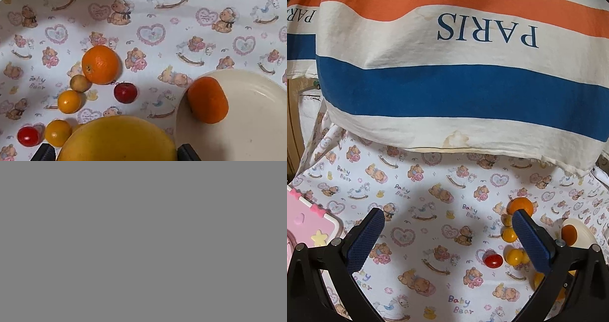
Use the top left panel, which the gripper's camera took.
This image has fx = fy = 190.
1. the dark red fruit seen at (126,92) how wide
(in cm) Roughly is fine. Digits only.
3
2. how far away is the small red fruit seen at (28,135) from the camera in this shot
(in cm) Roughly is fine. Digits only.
19
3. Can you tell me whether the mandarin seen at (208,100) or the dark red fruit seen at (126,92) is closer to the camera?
mandarin
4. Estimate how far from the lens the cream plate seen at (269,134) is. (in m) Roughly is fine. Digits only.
0.16
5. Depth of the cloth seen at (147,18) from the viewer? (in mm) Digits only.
213
